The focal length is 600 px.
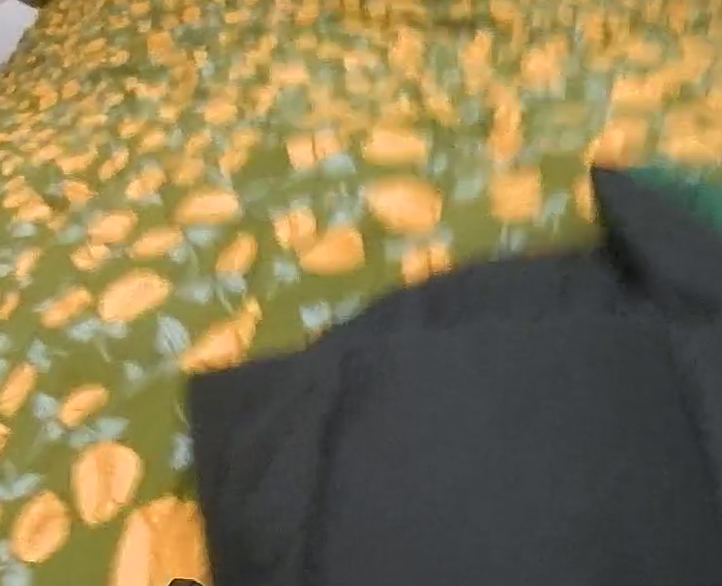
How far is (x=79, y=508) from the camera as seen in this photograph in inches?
8.65

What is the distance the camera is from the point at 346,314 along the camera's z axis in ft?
0.946

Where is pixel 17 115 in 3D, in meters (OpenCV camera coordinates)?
(-0.567, -0.318, 0.843)

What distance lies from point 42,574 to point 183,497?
7.0 cm

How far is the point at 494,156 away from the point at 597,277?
19.6 centimetres

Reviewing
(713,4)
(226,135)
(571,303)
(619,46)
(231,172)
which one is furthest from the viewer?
(713,4)

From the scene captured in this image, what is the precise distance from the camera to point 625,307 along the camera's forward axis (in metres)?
0.229

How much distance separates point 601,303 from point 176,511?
7.47 inches

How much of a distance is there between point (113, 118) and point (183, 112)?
0.432 feet

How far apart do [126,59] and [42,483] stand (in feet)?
2.783

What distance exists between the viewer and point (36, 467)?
0.788 feet

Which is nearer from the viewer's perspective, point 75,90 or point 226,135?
point 226,135

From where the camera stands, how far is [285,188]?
1.312 feet

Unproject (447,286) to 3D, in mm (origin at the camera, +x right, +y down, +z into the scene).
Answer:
(37, -3, 256)

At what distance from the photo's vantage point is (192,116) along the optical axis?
0.594 metres

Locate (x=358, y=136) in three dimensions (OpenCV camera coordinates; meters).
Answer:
(-0.004, -0.121, 0.453)

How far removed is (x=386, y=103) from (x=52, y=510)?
43.6cm

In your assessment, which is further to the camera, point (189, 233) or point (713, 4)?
point (713, 4)

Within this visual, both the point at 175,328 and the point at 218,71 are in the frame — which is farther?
the point at 218,71

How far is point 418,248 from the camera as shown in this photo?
32.2cm

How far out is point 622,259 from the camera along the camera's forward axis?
0.247 metres

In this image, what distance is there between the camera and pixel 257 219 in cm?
37.6

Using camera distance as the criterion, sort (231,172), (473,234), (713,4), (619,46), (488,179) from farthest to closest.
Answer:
(713,4) > (619,46) > (231,172) > (488,179) > (473,234)
